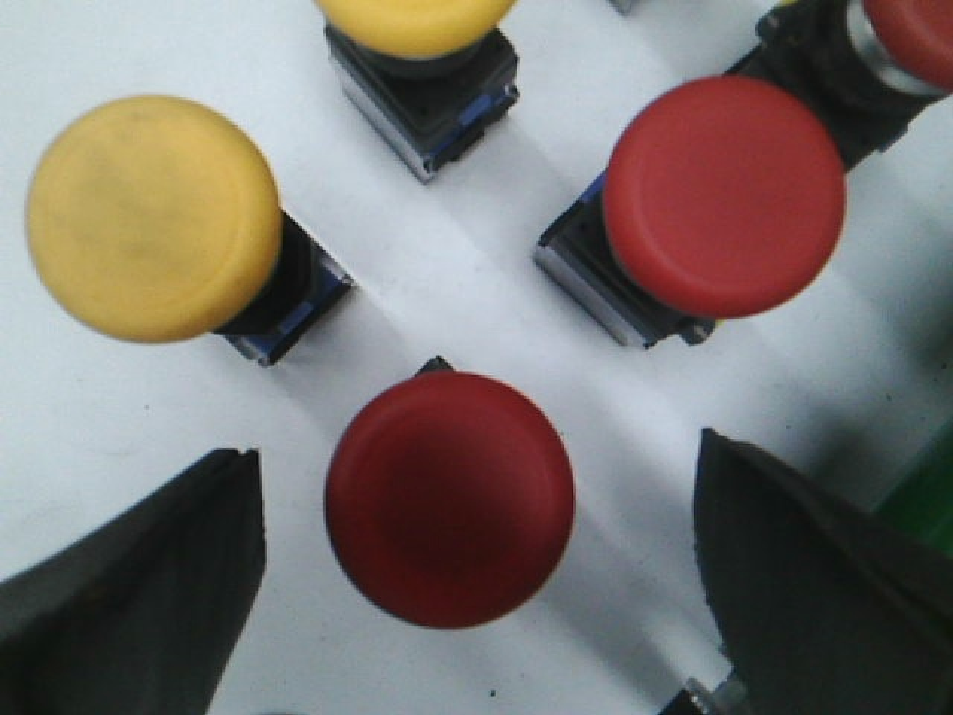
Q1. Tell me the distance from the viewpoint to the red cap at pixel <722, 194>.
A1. around 11.4 centimetres

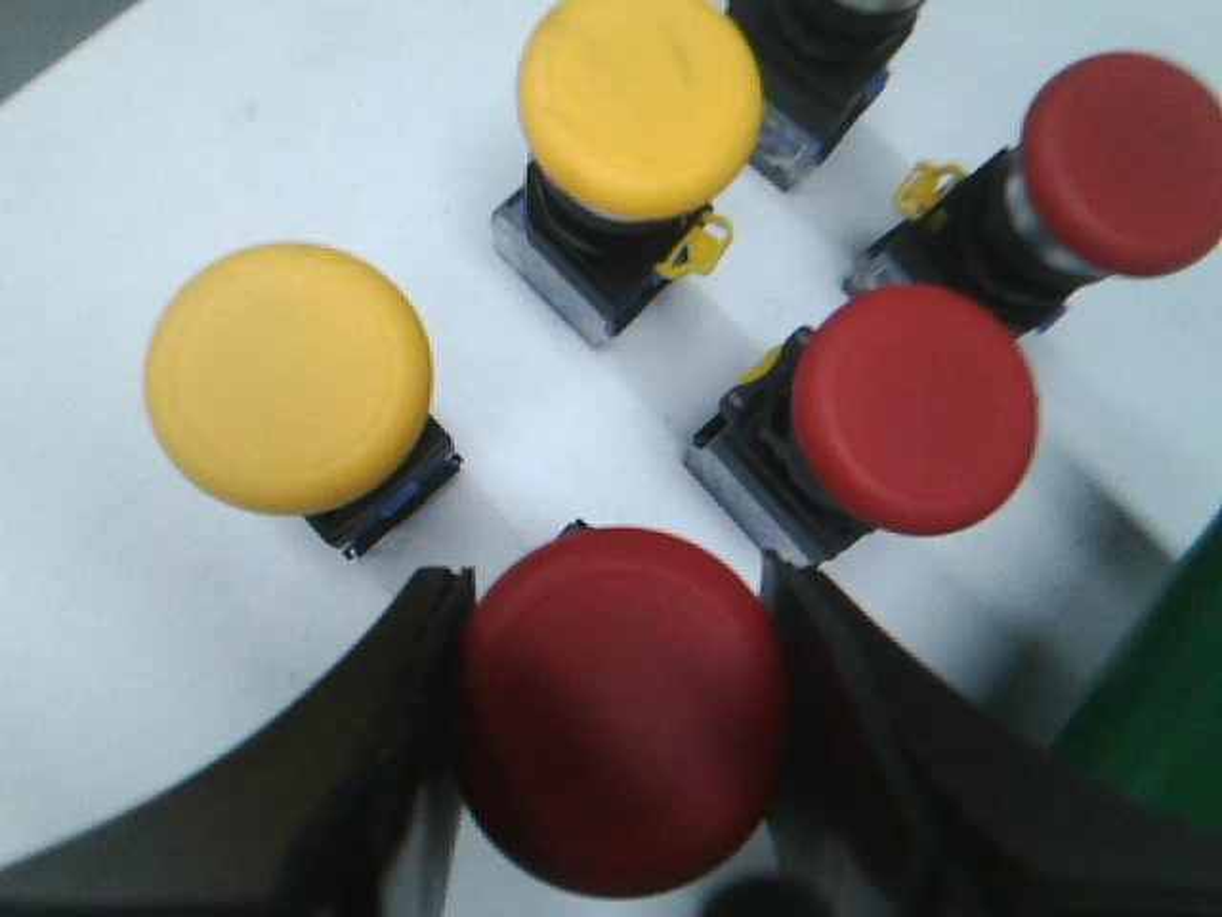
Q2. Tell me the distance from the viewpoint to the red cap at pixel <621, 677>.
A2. around 10.3 centimetres

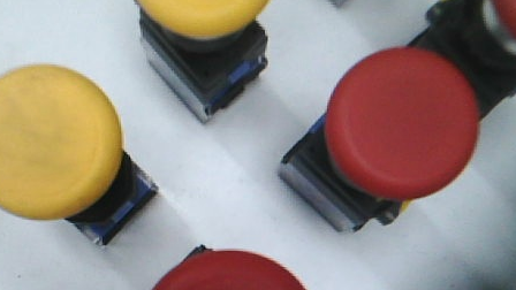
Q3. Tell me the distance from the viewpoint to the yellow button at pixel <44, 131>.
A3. around 13.9 centimetres

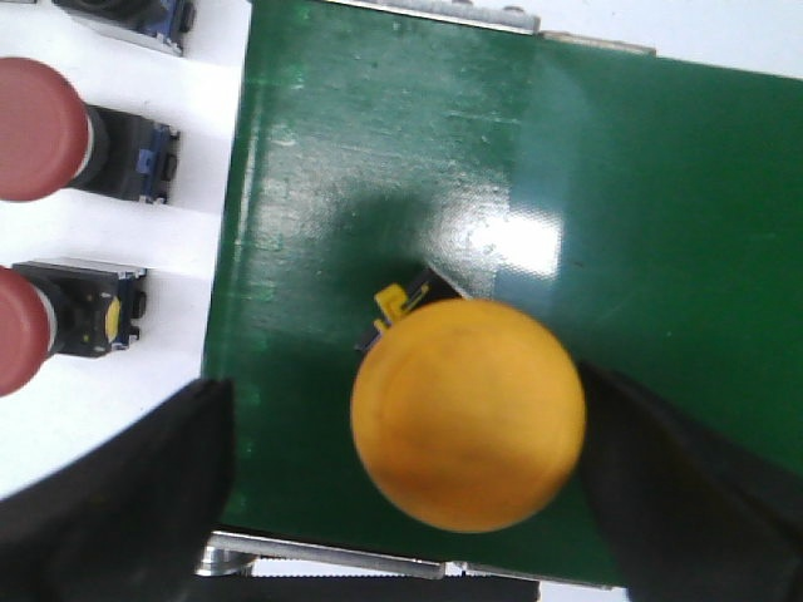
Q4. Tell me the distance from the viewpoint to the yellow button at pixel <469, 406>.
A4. around 10.9 centimetres

